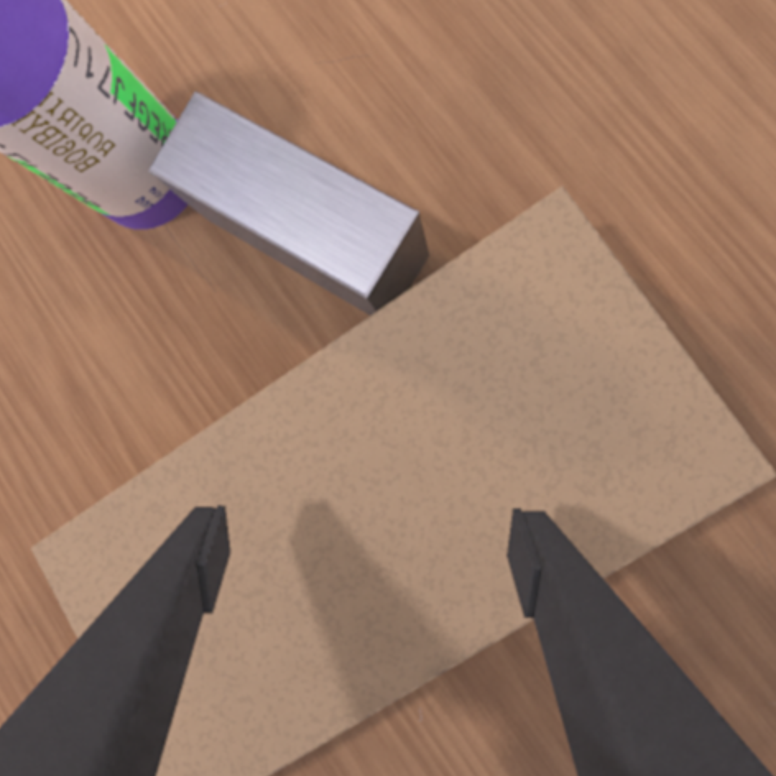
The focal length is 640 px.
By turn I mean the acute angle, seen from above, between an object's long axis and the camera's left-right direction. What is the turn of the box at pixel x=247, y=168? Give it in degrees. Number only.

32

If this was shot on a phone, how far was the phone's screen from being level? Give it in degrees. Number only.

9

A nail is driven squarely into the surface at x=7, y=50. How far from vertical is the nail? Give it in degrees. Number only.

71

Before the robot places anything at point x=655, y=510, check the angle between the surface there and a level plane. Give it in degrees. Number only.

0

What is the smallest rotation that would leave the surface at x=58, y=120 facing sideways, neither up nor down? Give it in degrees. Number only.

0

